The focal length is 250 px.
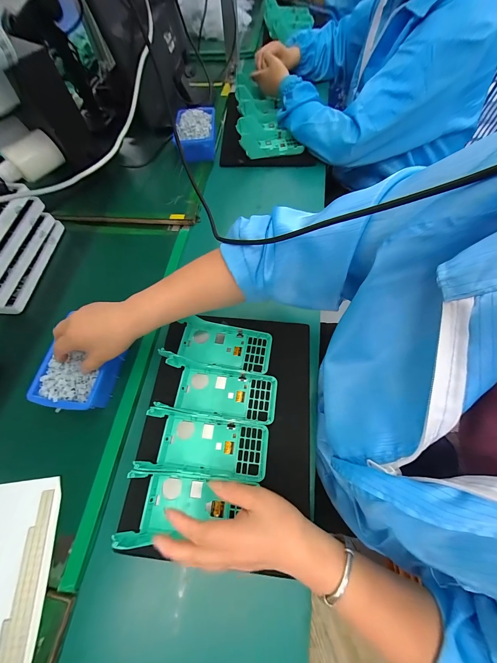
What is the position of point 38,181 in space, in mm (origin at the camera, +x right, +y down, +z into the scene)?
(-473, -337, 565)

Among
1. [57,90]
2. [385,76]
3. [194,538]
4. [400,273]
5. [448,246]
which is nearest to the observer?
[448,246]

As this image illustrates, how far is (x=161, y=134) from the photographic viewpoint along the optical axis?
680mm

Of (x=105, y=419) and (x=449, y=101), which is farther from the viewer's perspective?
(x=449, y=101)

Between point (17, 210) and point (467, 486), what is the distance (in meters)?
0.703

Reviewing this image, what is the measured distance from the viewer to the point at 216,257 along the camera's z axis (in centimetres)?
32.3

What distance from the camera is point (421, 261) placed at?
195 millimetres

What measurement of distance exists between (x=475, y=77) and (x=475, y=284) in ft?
2.474

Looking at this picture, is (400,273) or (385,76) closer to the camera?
(400,273)

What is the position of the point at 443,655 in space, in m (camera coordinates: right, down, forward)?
(0.163, 0.272, 0.210)

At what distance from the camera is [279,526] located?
24.9cm

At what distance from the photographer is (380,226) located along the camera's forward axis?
0.732 ft

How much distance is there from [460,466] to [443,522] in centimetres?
4.1

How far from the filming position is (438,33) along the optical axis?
49.5cm

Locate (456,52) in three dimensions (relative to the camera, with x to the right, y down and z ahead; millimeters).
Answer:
(416, -558, 503)

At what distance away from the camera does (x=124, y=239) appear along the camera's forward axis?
1.850ft

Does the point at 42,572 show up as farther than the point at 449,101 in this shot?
No

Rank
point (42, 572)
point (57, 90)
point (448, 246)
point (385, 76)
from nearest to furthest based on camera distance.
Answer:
point (448, 246) → point (42, 572) → point (57, 90) → point (385, 76)

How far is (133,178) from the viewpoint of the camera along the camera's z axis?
0.719 metres

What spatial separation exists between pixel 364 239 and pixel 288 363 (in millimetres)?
244

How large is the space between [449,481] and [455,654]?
0.166 metres

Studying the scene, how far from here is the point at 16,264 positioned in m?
0.475

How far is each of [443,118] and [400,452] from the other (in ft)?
2.626
